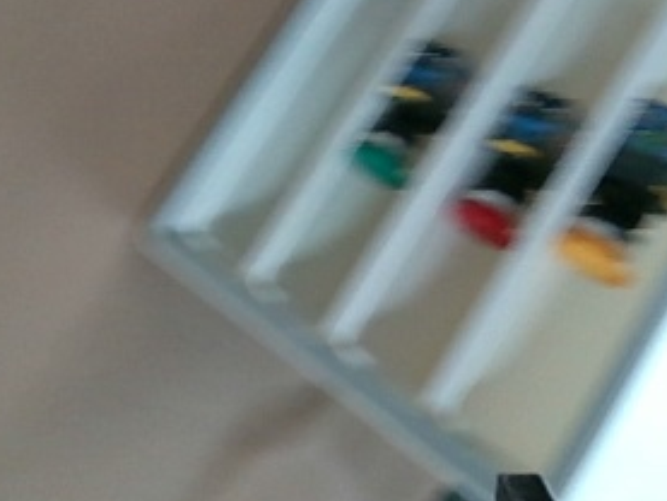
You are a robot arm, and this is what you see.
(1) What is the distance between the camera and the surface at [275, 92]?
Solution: Around 534 mm.
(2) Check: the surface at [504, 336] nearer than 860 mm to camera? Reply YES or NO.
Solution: YES.
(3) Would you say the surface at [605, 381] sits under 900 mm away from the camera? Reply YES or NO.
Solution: YES.
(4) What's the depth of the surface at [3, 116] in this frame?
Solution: Around 456 mm.
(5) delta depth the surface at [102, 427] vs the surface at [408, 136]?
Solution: Around 109 mm.
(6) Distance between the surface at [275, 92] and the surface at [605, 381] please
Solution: Around 258 mm.
